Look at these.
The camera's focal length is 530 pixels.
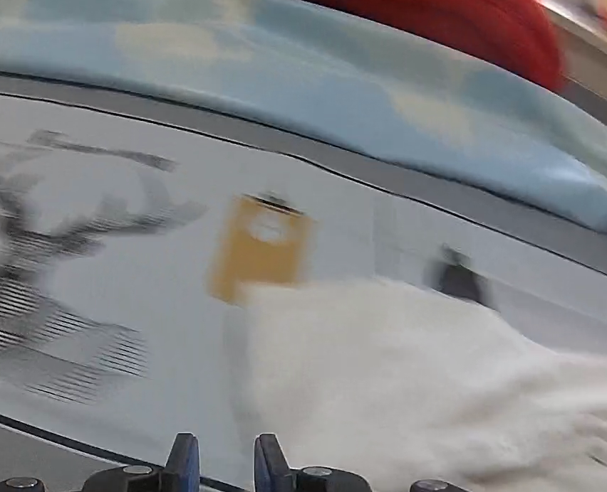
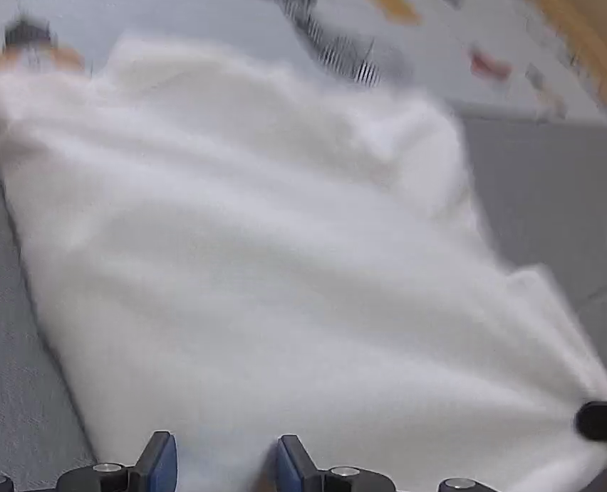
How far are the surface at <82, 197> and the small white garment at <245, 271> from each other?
approximately 6.6 centimetres
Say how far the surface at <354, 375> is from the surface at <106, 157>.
approximately 12.3 centimetres
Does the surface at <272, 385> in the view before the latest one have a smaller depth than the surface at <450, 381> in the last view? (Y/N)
N
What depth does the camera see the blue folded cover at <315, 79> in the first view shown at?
approximately 59.4 centimetres
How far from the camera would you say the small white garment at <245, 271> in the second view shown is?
approximately 18.4 centimetres
